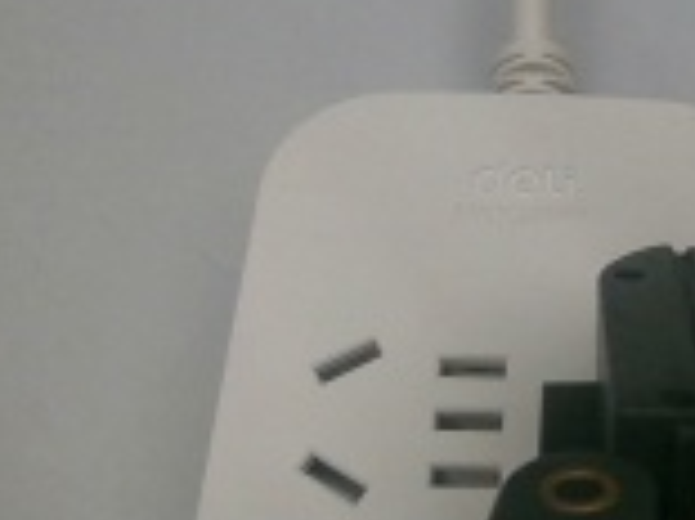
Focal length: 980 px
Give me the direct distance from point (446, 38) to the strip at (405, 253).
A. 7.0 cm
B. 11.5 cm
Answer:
A
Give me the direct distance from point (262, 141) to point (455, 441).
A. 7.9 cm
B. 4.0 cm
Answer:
A
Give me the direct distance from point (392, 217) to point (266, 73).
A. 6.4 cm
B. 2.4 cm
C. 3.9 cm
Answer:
A
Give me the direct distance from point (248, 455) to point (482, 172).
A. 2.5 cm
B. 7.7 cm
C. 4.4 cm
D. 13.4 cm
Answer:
C
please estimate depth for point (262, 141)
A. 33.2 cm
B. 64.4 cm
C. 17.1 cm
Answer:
C
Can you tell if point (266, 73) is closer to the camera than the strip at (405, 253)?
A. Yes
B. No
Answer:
B
